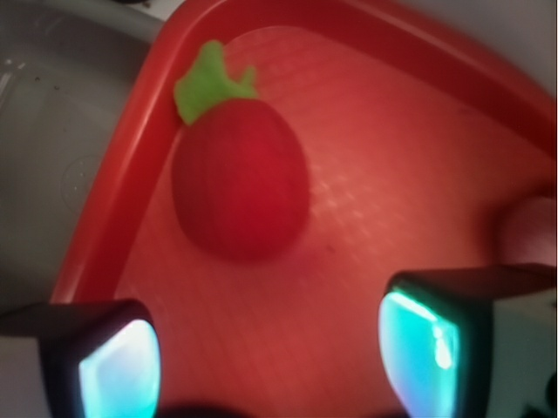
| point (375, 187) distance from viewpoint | 127 mm. |
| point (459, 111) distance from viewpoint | 131 mm. |
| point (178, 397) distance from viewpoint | 118 mm. |
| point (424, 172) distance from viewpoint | 128 mm. |
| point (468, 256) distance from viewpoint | 126 mm. |
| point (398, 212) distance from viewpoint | 127 mm. |
